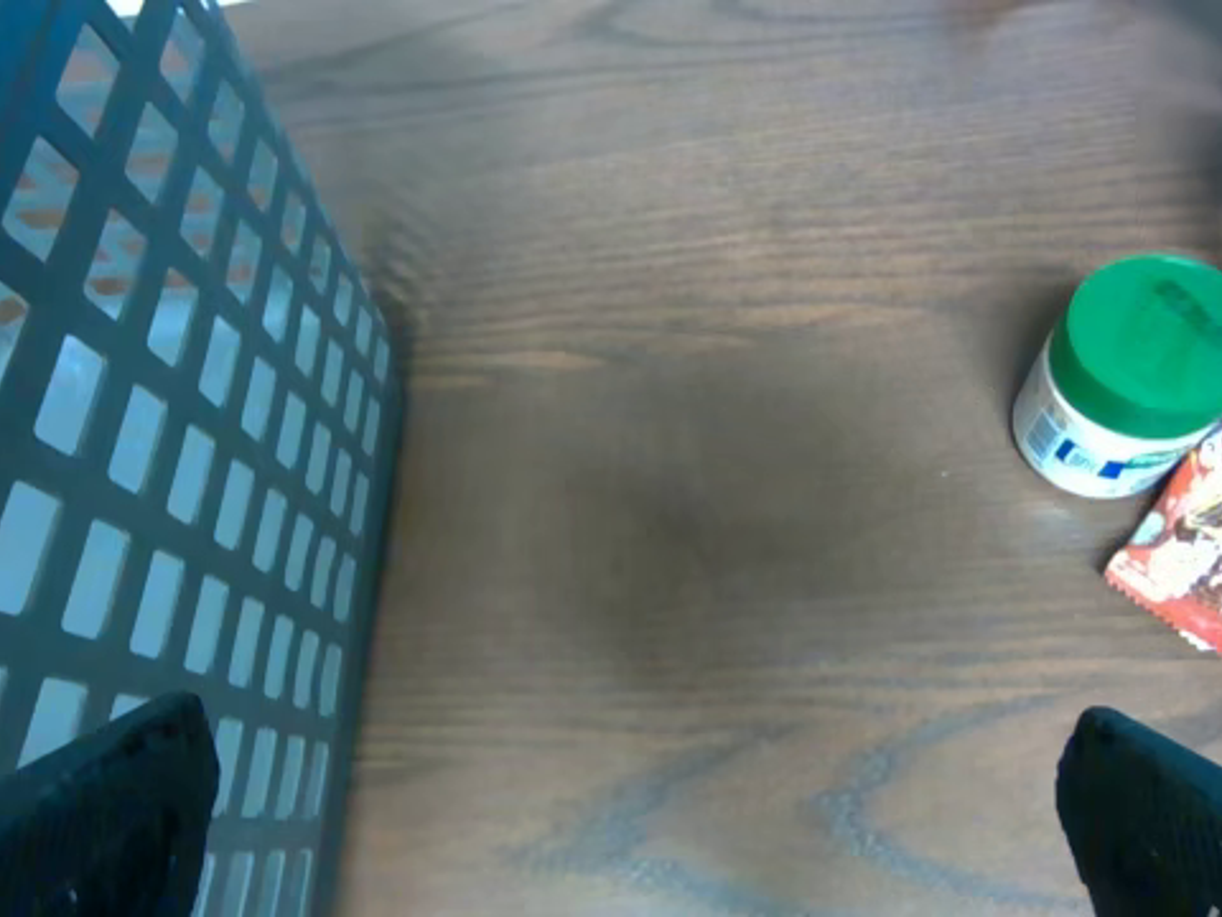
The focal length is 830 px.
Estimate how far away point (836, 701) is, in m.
0.336
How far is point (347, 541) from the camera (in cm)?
33.1
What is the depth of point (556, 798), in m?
0.335
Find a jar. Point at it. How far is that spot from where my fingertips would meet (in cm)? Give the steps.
Where the fingertips would meet: at (645, 752), depth ≈ 9.5 cm
Jar: at (1151, 357), depth ≈ 28.8 cm
Ahead = object depth - fingertip depth = 28.8 - 9.5 = 19.3 cm
Right of the fingertips ≈ 17.5 cm
Down from the fingertips ≈ -7.0 cm
Distance = √(ahead² + right² + down²) = √(19.3² + 17.5² + (-7.0)²) = 27.0 cm
